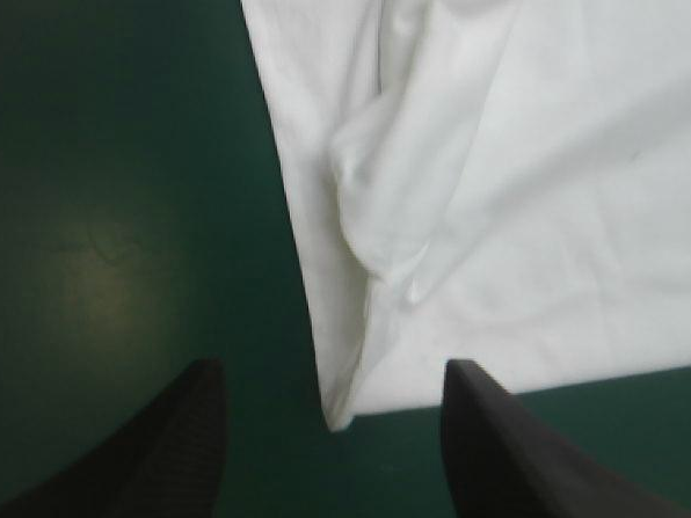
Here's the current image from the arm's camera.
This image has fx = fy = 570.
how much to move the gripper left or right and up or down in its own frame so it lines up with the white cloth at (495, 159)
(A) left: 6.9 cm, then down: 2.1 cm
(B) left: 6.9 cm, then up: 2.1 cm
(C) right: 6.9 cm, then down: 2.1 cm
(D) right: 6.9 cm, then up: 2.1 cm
D
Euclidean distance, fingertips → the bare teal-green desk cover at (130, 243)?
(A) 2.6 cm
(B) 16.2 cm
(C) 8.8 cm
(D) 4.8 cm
B
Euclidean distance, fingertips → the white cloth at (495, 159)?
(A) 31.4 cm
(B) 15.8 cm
B
